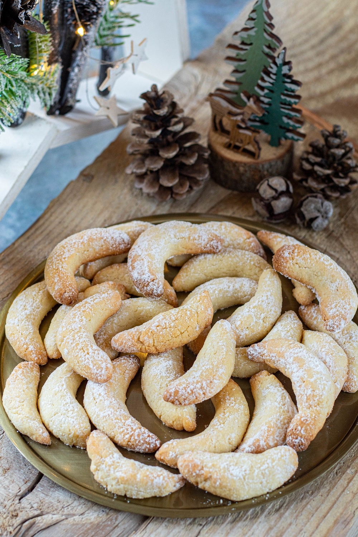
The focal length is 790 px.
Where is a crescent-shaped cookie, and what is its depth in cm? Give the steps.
Position in the image: (240, 471)
Edge pixels: (182, 473), (296, 468)
Size in the image = sqrt((296 - 182)**2 + (473 - 468)**2) = 114 px
True size ~ 6.8 cm
Depth = focal length * true size / size in the image = 790 * 6.8 / 114 = 47.1 cm
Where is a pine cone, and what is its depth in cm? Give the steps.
Position in the image: (165, 149)
Edge pixels: (151, 86), (177, 198)
Size in the image = sqrt((177 - 151)**2 + (198 - 86)**2) = 115 px
True size ~ 9.5 cm
Depth = focal length * true size / size in the image = 790 * 9.5 / 115 = 65.3 cm
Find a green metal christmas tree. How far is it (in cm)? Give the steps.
Position in the image: (279, 102)
Edge pixels: (279, 144), (281, 50)
Size in the image = sqrt((281 - 279)**2 + (144 - 50)**2) = 94 px
True size ~ 7.7 cm
Depth = focal length * true size / size in the image = 790 * 7.7 / 94 = 64.7 cm
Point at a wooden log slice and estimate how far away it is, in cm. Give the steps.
Position in the image: (245, 164)
Edge pixels: (208, 163), (291, 161)
Size in the image = sqrt((291 - 208)**2 + (163 - 161)**2) = 83 px
True size ~ 7.1 cm
Depth = focal length * true size / size in the image = 790 * 7.1 / 83 = 67.6 cm
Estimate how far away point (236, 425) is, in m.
0.489
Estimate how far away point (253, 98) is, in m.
0.647
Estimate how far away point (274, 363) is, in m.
0.508
